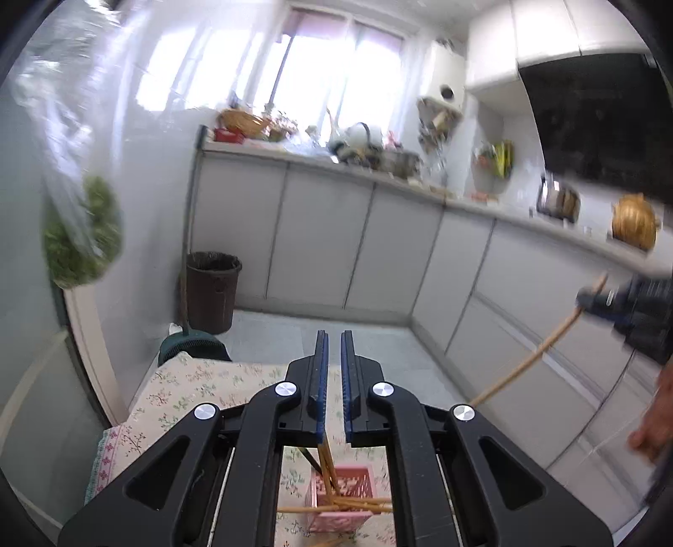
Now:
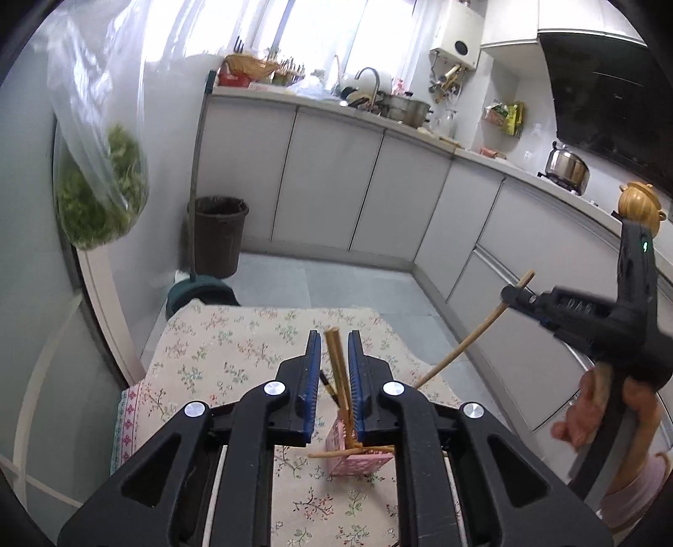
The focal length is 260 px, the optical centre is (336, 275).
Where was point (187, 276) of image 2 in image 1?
[181, 329]
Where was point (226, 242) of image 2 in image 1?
[219, 298]
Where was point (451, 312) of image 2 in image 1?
[450, 364]
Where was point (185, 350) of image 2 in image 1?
[167, 399]
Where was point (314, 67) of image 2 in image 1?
[308, 123]
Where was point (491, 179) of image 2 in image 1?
[483, 224]
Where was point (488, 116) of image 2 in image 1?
[477, 159]
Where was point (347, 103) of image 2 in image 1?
[338, 158]
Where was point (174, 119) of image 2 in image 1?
[169, 173]
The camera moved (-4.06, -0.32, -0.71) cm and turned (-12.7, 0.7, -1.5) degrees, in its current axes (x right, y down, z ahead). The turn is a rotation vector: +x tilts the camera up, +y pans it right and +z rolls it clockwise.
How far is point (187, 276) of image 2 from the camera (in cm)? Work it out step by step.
Match in image 1: (181, 329)
Lens distortion: too large to triangulate
Depth by eye ~ 96.7 cm
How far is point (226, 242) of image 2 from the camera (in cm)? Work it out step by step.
Match in image 1: (219, 298)
Lens distortion: too large to triangulate
Depth by eye ~ 95.1 cm
